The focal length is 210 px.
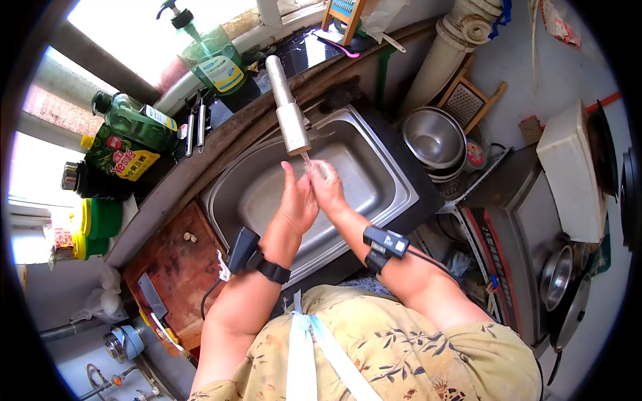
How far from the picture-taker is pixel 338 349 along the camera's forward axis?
19.0 centimetres

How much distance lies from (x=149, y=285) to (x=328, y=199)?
2.343 ft

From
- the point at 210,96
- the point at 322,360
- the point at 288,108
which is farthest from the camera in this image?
the point at 210,96

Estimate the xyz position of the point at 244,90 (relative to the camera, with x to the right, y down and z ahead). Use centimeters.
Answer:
(-17.9, -24.5, 39.0)

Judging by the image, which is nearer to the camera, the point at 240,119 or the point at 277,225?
the point at 277,225

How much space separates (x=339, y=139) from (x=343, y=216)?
16.43 inches

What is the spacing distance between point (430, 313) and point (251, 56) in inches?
23.27

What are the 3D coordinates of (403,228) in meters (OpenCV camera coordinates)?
(0.226, 0.080, 0.553)

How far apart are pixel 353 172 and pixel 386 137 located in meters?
0.209

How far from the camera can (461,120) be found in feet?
2.138

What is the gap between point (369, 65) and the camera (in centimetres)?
51.2

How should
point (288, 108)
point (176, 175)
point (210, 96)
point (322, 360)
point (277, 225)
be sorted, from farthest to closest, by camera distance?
point (176, 175) > point (210, 96) > point (277, 225) > point (288, 108) > point (322, 360)

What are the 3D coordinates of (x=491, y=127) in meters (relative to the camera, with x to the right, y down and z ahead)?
(0.677, -0.296, 0.591)

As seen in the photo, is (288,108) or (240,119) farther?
(240,119)

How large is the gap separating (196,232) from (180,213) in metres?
0.086

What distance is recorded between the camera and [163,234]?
50.8cm

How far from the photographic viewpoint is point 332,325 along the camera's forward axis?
0.752 feet

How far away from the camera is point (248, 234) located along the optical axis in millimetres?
280

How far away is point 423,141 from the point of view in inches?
28.55

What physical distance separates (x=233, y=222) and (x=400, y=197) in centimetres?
59.4

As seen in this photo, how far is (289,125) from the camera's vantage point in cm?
23.3

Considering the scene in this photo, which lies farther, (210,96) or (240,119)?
(240,119)

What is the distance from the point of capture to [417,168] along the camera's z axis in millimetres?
541
